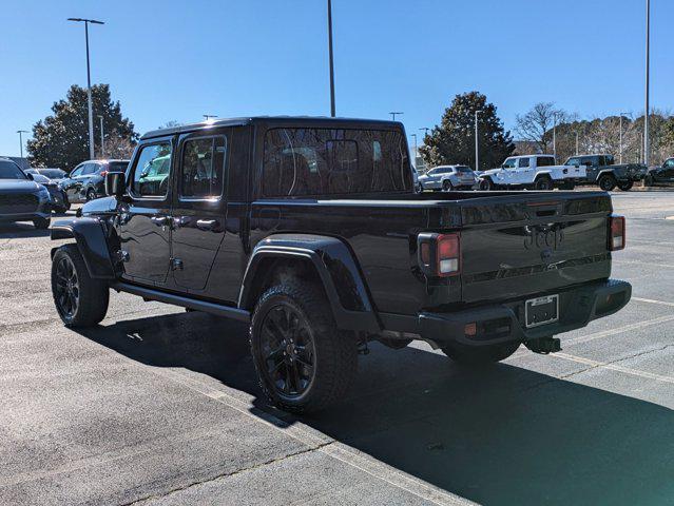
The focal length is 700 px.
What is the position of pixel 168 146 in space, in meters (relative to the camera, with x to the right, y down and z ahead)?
(-1.37, -0.87, 5.67)

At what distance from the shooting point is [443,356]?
19.0 ft

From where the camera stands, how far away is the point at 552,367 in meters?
5.34

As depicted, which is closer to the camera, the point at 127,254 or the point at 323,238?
the point at 323,238

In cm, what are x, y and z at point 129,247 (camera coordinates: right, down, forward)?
(-184, -5, 619)

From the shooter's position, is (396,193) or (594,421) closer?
(594,421)

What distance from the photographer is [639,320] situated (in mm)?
6785

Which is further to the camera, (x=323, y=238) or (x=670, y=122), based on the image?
(x=670, y=122)

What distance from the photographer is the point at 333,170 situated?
17.6ft

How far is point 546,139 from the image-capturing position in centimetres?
7894

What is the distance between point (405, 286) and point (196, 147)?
2359 mm

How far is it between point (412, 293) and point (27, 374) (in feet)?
10.7

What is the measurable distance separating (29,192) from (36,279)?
746 cm

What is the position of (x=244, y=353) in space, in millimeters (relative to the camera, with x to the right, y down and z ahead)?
(-787, 854, 5910)

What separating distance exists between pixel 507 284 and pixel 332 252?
102 centimetres

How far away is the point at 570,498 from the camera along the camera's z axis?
126 inches

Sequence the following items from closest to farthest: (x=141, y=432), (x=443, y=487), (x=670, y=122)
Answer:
(x=443, y=487), (x=141, y=432), (x=670, y=122)

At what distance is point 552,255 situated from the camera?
4.25 metres

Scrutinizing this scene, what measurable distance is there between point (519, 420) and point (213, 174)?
2.73 metres

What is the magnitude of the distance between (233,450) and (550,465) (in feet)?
5.48

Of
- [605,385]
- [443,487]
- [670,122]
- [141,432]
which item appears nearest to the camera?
[443,487]

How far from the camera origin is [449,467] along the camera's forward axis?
3.57m

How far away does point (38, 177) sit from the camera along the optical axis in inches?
909
